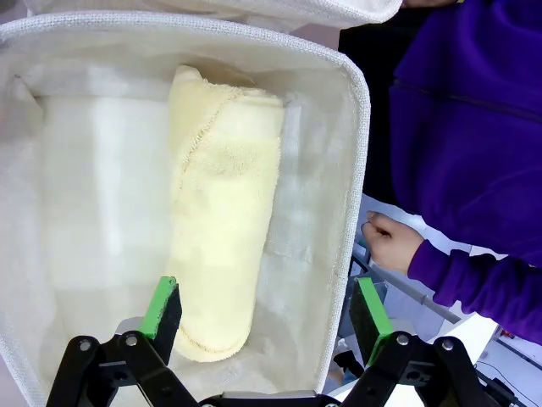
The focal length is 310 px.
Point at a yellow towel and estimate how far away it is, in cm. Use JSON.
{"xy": [224, 131], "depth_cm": 17.0}
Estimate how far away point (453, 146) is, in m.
0.32
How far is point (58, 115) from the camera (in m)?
0.18
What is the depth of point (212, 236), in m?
0.20
